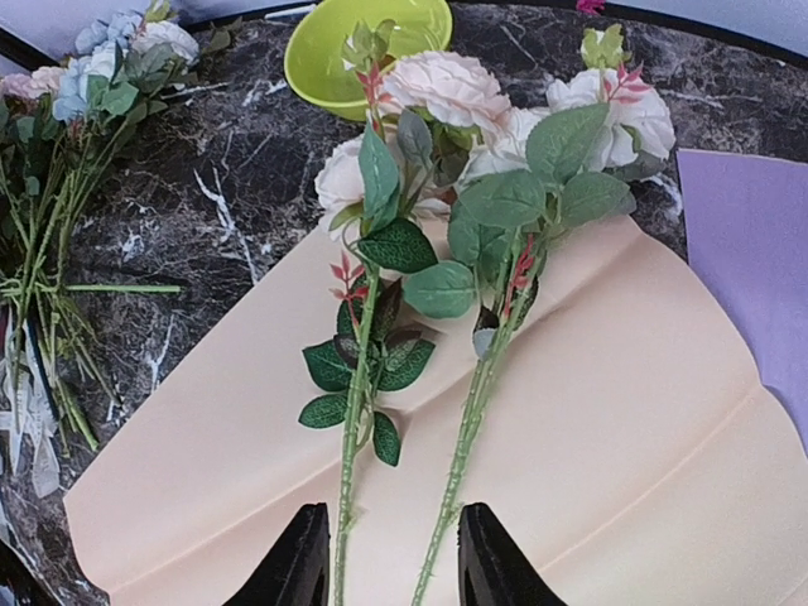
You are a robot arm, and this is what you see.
[request] What sign is the paper at (x=745, y=201)'s horizontal offset from centre if rightward counts as positive, positive or negative?
[reply] Positive.
[request] If the stem at (x=360, y=378) slides right in the image, does the sideways gap between it and the white bloom at (x=164, y=32) get smaller?
[reply] No.
[request] If things can only be pushed leftward in the camera's view, which of the white bloom at (x=164, y=32) or the stem at (x=360, y=378) should be pushed to widen the gap between them?
[reply] The white bloom.
